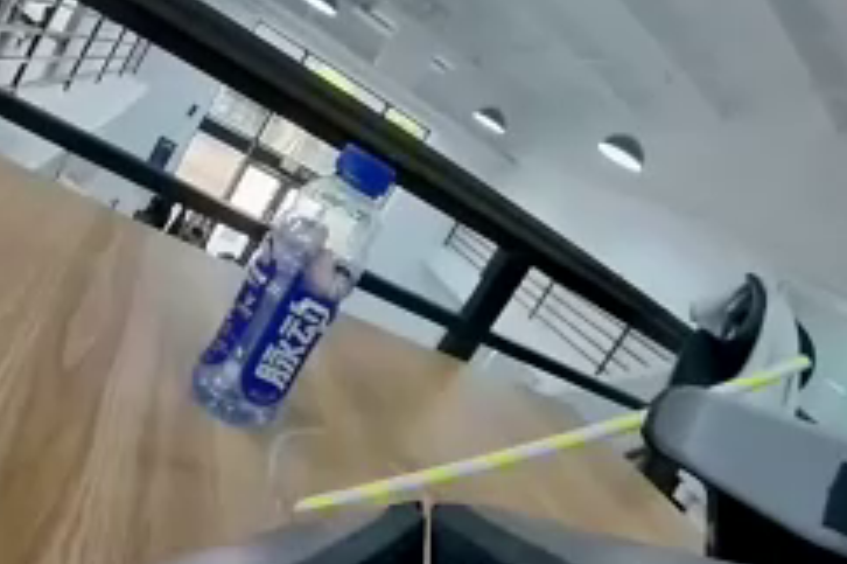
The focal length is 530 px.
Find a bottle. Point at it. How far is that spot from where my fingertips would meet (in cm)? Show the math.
Where the fingertips would meet: at (462, 502), depth ≈ 11.0 cm
Bottle: at (302, 267), depth ≈ 33.5 cm
Forward = object depth - fingertip depth = 33.5 - 11.0 = 22.5 cm
Right of the fingertips ≈ -8.7 cm
Down from the fingertips ≈ -4.8 cm
Straight-line distance = sqrt(forward^2 + right^2 + down^2) = sqrt(22.5^2 + (-8.7)^2 + (-4.8)^2) = 24.6 cm
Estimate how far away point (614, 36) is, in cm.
511.0
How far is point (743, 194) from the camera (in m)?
4.99
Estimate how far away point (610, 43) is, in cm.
525.9
